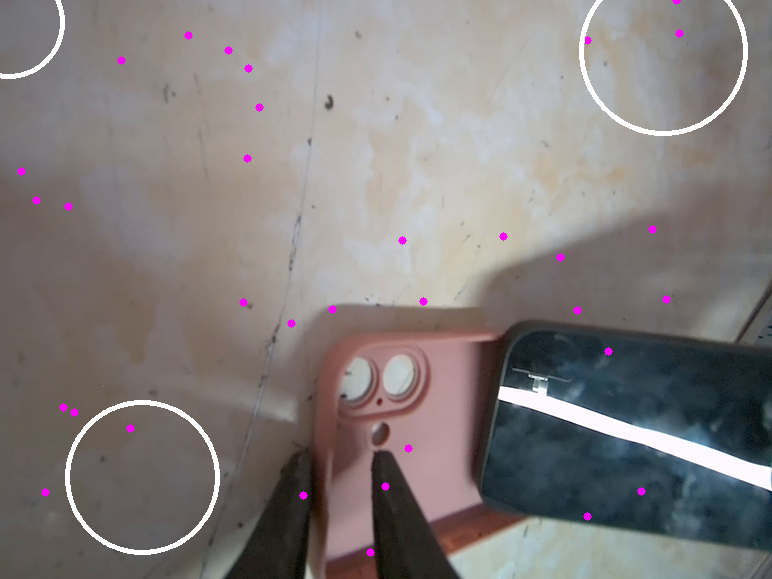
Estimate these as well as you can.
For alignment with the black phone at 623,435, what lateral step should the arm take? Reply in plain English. Just about 10.0 centimeters to the right.
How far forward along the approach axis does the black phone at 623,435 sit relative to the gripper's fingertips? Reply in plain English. The black phone at 623,435: 1.7 centimeters.
